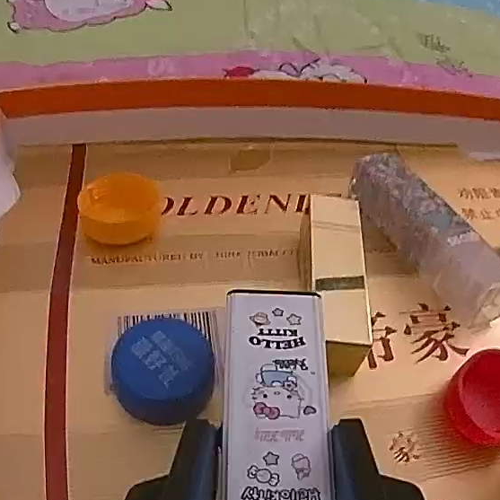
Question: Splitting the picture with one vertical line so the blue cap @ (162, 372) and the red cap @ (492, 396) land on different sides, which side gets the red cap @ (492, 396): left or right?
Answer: right

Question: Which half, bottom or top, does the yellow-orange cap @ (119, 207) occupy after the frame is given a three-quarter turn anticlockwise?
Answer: top

